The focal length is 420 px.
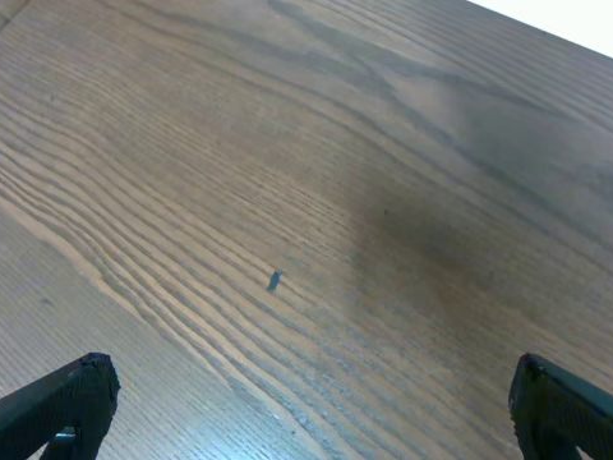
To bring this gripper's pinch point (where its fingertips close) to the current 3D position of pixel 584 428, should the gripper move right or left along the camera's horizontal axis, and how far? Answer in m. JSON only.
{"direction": "right", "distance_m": 0.050}

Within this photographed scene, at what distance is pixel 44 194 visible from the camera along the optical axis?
32.8 centimetres

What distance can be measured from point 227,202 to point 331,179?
7.9 centimetres

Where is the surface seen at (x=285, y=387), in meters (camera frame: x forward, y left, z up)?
(0.266, 0.014, -0.101)

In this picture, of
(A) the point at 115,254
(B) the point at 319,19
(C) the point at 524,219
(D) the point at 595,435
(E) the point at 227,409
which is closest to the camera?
(D) the point at 595,435

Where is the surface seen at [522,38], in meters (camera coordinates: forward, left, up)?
(0.332, -0.175, 0.154)

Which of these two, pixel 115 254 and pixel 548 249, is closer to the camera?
pixel 548 249

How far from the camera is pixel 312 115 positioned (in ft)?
1.076

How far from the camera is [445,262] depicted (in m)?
0.281

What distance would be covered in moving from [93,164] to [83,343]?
5.54 inches

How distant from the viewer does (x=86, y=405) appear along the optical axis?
8.5 centimetres

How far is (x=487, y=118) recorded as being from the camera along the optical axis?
313 millimetres

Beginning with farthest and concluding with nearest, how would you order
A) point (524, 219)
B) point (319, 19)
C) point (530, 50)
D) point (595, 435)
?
1. point (319, 19)
2. point (530, 50)
3. point (524, 219)
4. point (595, 435)

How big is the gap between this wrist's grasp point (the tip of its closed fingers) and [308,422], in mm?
184

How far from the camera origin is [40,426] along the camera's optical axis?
0.072 m

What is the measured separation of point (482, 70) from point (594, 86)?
8.3cm

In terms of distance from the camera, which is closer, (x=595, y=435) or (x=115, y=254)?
(x=595, y=435)

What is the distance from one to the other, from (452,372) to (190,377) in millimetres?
169

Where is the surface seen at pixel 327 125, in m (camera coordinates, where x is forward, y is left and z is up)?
(0.324, -0.016, 0.081)

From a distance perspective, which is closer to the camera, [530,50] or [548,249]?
[548,249]

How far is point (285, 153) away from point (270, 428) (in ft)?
0.633

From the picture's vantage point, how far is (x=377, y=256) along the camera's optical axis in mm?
287

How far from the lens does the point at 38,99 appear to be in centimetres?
36.0

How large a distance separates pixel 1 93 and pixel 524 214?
44.4 cm

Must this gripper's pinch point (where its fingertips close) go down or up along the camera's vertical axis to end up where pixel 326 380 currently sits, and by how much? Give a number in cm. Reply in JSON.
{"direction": "down", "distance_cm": 6.2}

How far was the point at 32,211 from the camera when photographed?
1.066ft

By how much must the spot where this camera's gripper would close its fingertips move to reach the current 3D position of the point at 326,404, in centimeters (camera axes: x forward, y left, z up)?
(16.5, -1.4, -7.6)
